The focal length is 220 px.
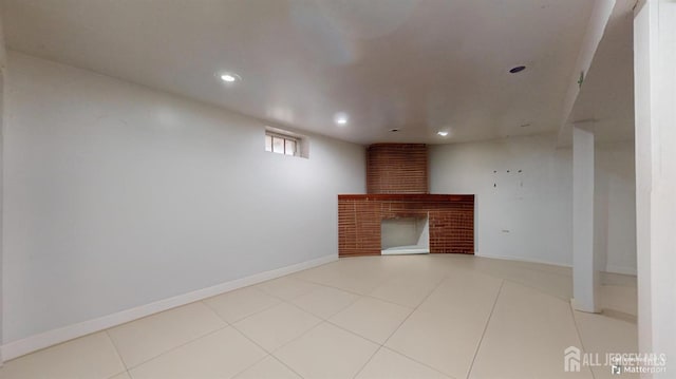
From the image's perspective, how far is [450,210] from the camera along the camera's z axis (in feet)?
16.2

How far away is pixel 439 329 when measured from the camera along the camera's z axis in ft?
6.74

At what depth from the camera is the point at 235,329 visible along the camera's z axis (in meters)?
2.08

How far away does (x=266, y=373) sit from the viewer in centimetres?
155

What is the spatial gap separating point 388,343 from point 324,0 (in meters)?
2.50

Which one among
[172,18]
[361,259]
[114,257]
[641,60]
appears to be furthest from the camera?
[361,259]

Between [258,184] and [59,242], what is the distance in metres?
1.95

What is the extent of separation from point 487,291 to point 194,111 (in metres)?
4.39

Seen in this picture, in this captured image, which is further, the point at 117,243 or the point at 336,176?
the point at 336,176

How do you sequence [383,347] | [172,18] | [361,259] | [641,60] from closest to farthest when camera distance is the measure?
[641,60] → [172,18] → [383,347] → [361,259]

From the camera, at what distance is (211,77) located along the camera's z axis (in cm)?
217

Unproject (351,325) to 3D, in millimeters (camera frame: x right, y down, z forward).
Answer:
(127, 1311, 2141)

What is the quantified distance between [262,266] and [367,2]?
3319 mm

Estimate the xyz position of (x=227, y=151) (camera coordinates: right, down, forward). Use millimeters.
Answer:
(-1508, -519, 3039)

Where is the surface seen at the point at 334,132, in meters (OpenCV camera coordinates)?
(-0.07, -1.06, 4.12)

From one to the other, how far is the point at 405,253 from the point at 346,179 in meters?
2.08

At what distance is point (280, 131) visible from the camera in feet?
12.4

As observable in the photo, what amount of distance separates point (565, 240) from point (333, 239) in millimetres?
4273

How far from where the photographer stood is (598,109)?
208 cm

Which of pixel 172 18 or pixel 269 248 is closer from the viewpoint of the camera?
pixel 172 18

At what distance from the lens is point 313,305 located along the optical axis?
8.42 ft

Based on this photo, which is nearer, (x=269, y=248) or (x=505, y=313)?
(x=505, y=313)

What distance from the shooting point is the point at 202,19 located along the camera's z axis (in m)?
1.44
